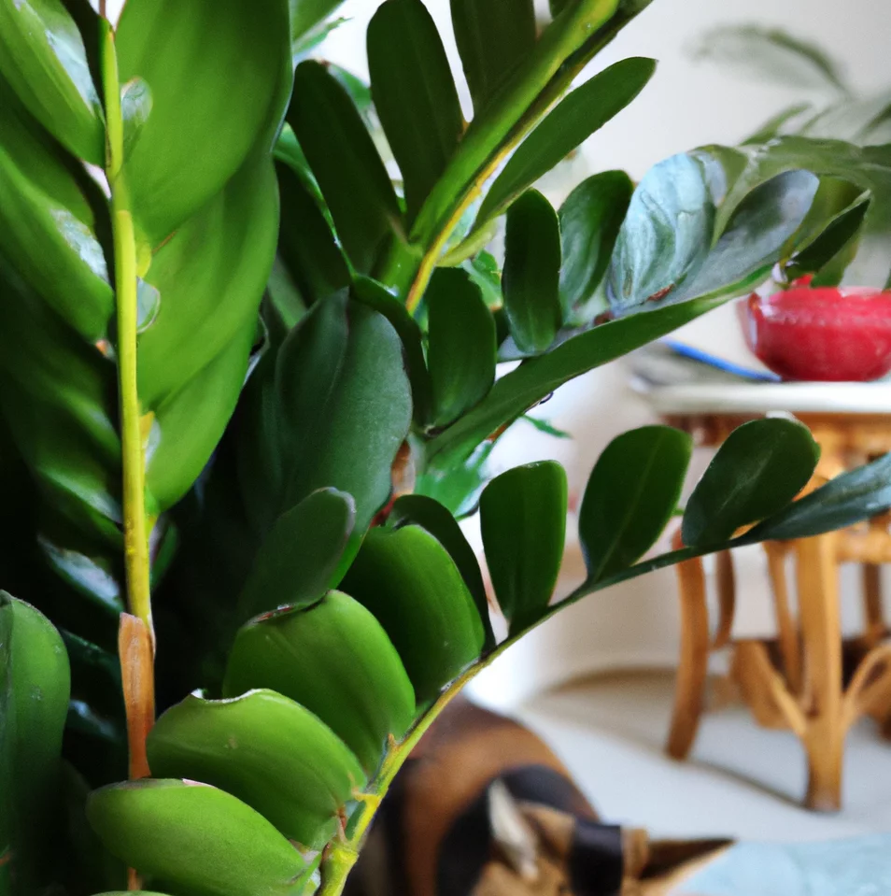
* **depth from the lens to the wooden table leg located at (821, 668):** 56 inches
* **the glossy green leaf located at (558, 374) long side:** 5 inches
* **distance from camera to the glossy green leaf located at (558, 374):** 20 inches
